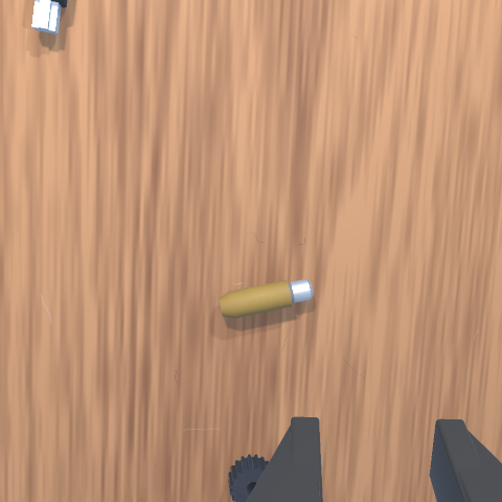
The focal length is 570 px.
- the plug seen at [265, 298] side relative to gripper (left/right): left
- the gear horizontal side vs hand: left
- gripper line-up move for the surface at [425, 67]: right 5.6 centimeters, then up 7.8 centimeters
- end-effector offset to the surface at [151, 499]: left 11.0 centimeters, then down 17.2 centimeters, then forward 15.3 centimeters
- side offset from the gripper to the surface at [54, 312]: left 16.0 centimeters
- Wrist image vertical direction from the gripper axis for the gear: down
